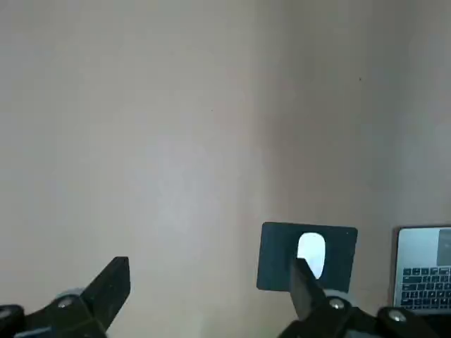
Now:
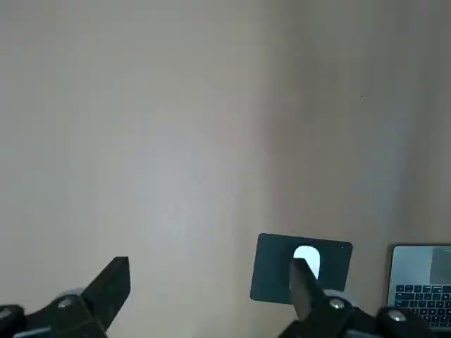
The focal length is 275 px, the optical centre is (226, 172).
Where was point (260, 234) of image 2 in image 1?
[264, 223]
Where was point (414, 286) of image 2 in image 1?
[421, 269]
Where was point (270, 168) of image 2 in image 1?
[271, 156]
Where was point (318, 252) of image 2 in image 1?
[323, 239]
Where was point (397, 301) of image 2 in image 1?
[404, 284]
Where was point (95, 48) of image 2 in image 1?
[90, 43]
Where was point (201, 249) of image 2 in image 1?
[205, 241]
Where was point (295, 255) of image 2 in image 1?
[300, 243]
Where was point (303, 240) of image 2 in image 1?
[308, 227]
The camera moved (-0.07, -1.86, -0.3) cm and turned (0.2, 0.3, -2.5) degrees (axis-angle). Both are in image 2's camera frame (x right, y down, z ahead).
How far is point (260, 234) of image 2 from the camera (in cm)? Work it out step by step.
Same point in image 1: (264, 223)
Lens distortion: small
Corrected for the turn = (264, 223) rotated by (-0.2, -0.3, 2.5) degrees = (260, 226)
Shift in y = 226 - 234 = -8 px, too small to triangulate
Depth: about 59.6 cm
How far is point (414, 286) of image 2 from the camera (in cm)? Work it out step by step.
Same point in image 1: (421, 269)
Lens distortion: small
Corrected for the turn = (421, 269) rotated by (-0.2, -0.3, 2.5) degrees = (415, 278)
Shift in y = 278 - 286 = -8 px, too small to triangulate
Depth: about 60.0 cm
